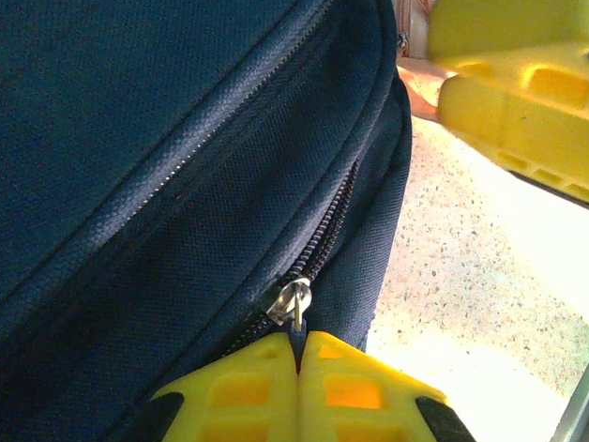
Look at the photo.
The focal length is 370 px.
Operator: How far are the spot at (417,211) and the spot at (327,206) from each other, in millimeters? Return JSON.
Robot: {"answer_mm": 162}
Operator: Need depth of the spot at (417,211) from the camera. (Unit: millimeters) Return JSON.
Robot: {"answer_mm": 243}
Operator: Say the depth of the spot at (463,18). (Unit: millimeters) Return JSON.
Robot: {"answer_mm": 72}
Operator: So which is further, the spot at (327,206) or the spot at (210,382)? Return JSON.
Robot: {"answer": "spot at (327,206)"}
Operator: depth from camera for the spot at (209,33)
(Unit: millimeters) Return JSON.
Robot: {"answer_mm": 82}
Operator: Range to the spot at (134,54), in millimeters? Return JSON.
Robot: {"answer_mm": 80}
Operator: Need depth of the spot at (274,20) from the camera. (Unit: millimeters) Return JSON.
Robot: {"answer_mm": 85}
